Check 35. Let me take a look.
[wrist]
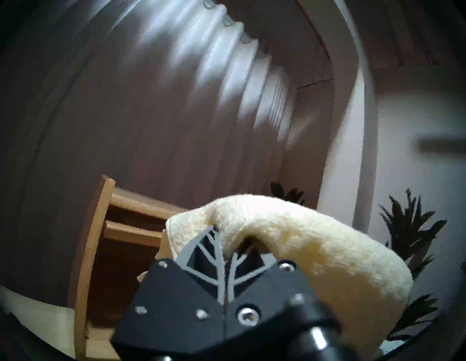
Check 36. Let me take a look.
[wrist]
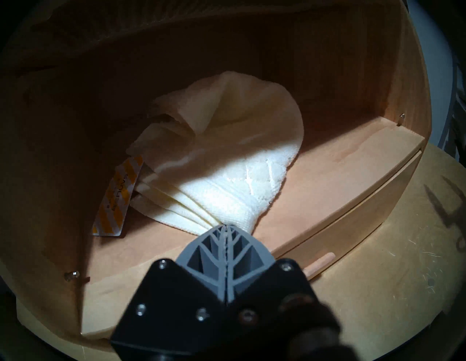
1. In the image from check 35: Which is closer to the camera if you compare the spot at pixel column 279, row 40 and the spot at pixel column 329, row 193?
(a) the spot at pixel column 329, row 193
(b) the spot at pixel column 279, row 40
(a) the spot at pixel column 329, row 193
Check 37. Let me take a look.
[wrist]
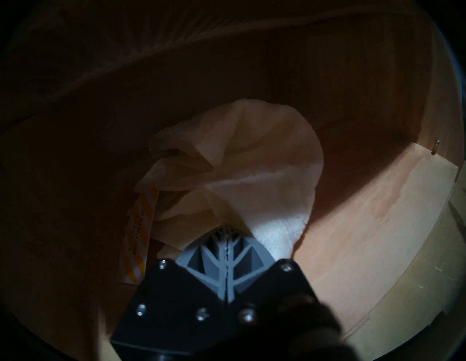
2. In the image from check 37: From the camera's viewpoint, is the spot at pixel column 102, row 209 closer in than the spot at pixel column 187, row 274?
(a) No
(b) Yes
(a) No
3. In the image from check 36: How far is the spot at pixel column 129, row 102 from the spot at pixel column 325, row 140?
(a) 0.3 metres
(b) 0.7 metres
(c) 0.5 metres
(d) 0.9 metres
(a) 0.3 metres
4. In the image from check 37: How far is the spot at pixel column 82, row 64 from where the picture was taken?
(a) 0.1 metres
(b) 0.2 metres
(a) 0.1 metres
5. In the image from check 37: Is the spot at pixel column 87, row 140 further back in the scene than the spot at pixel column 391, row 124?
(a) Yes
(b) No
(a) Yes
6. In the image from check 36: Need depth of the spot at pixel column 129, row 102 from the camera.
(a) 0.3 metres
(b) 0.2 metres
(a) 0.3 metres
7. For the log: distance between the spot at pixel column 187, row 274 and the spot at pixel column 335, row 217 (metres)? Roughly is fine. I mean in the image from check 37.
0.1 metres
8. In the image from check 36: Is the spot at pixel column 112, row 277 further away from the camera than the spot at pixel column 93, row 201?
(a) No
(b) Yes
(a) No
